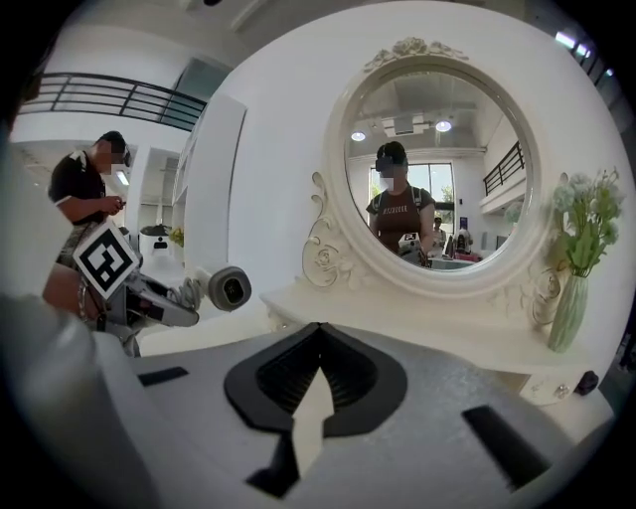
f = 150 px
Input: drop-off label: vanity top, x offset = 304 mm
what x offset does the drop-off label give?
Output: 304 mm
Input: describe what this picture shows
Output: A fisheye view past a gripper with black jaws shows a white vanity with an ornate oval mirror reflecting a person in a cap, a flower vase on the right, and another person standing on the left.
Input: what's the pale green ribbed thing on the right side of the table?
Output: It's a vase with flowers in it.
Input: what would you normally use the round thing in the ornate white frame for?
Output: Looking at your reflection
Input: If you measured from the camera, how much farther would the spot at (336, 241) be than the spot at pixel (227, 289) (cm)? Round it.
Output: 16cm.
Input: How far away from the viewer does the spot at (300, 289) sit (cm)? Round it.
Output: 41cm.
